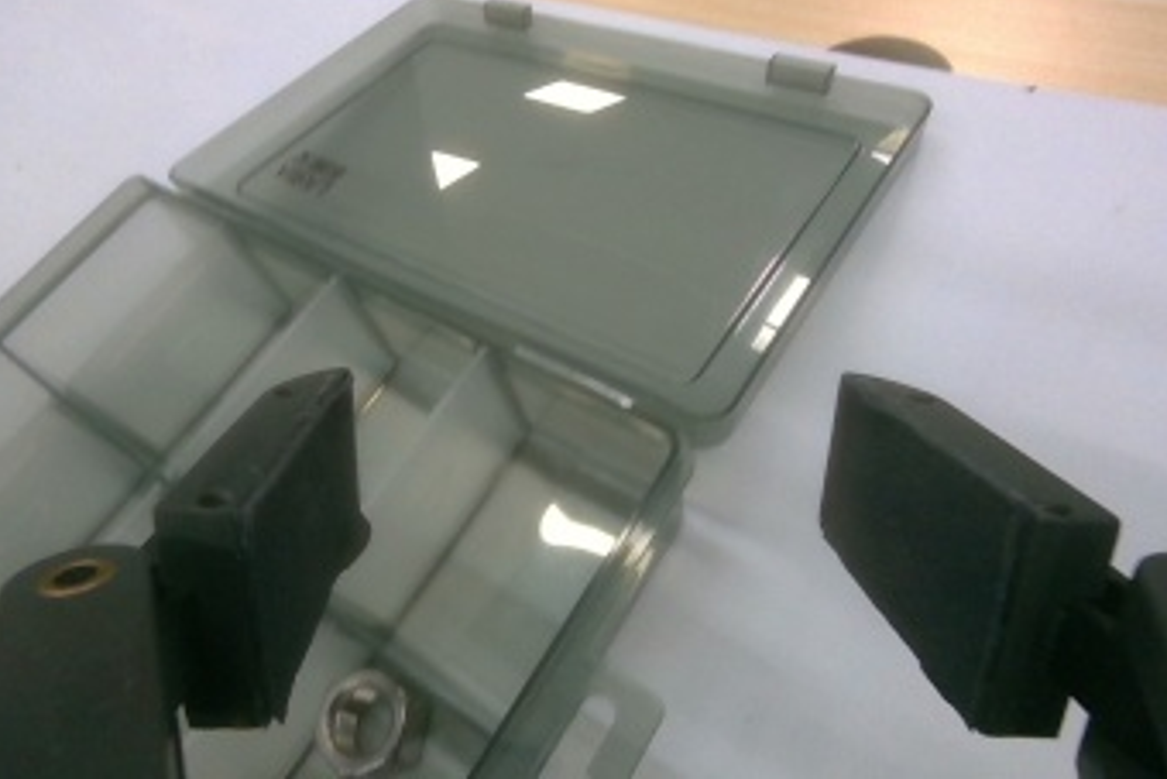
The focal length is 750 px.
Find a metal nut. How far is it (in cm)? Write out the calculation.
Location: (375, 718)
Edges: (319, 717), (421, 734)
Apparent span = sqrt((421 - 319)^2 + (734 - 717)^2) = 103 px
Actual span ≈ 2.2 cm
Depth = focal length * actual span / apparent span = 750 * 2.2 / 103 = 16.0 cm
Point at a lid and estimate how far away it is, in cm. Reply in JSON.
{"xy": [602, 187], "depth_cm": 23.6}
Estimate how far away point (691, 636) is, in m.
0.164
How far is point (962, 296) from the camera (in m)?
0.189
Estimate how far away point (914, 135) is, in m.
0.214
